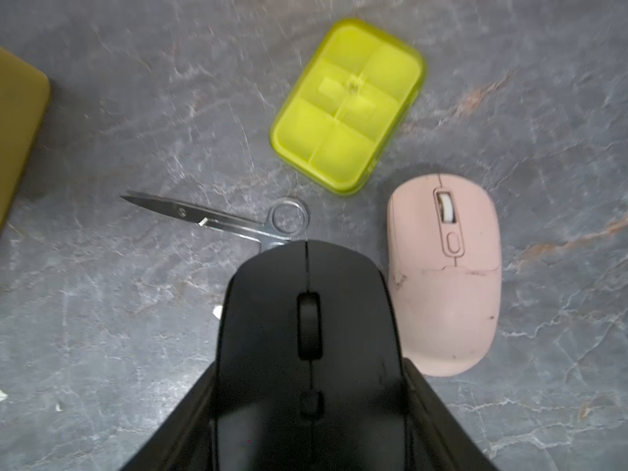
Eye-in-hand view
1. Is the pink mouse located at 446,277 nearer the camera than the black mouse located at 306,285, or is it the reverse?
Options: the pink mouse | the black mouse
the black mouse
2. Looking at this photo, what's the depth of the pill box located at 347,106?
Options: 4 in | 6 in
6 in
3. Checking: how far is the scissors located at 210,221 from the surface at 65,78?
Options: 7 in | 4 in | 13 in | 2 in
7 in
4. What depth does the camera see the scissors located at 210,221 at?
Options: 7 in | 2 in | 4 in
7 in
